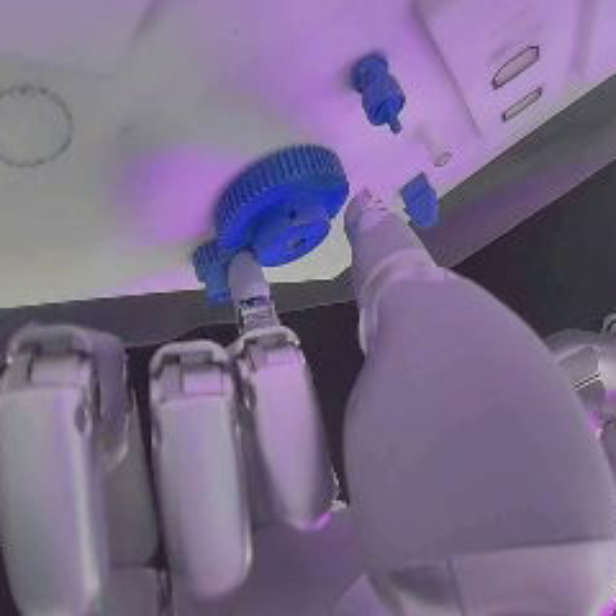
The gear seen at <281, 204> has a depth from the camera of 13.4 cm.
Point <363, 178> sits 17.4 cm from the camera.
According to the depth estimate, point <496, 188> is 29.8 cm from the camera.
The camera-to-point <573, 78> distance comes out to 14.4 cm.
